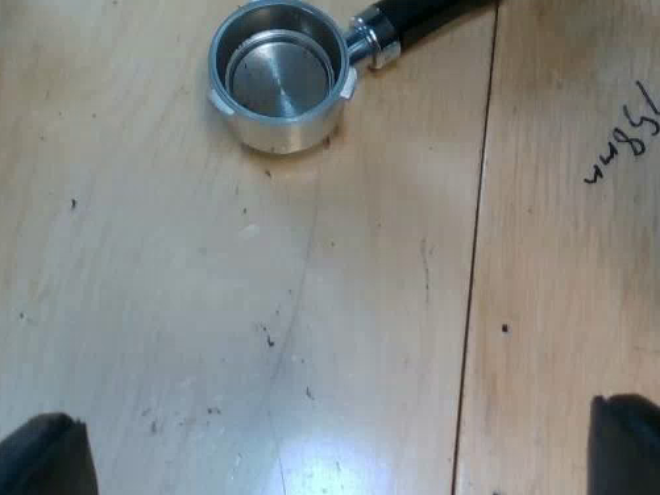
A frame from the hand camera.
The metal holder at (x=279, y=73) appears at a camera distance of 35.8 centimeters.
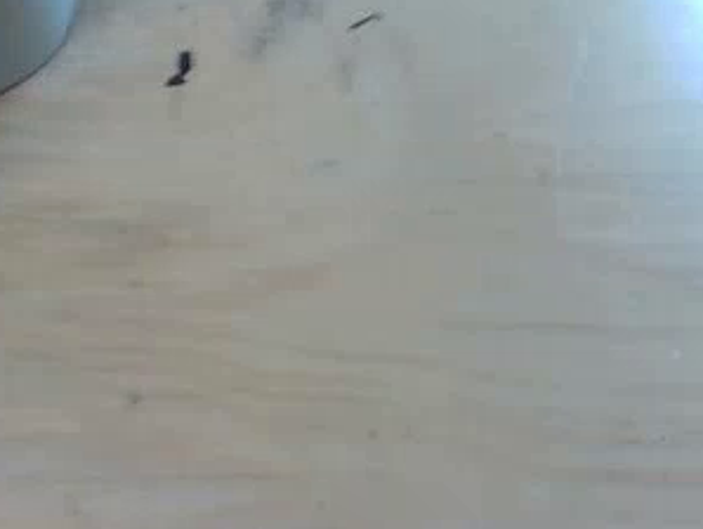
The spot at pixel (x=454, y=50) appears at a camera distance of 42.3 centimeters.
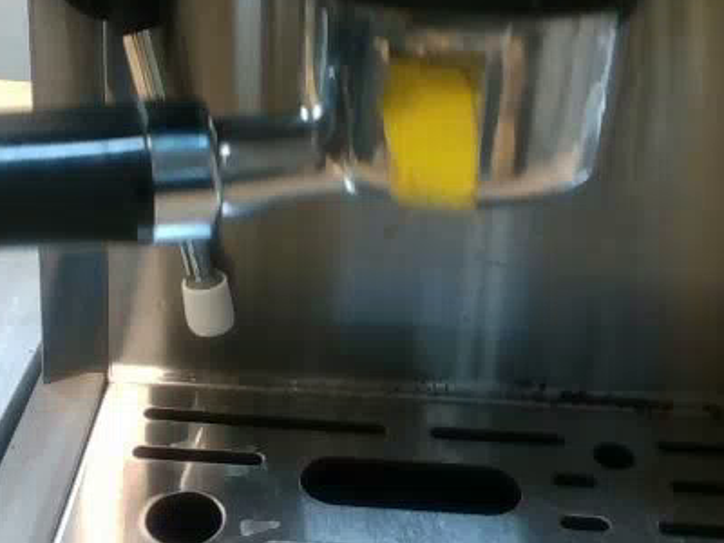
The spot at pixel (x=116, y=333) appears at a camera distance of 31.6 centimeters.
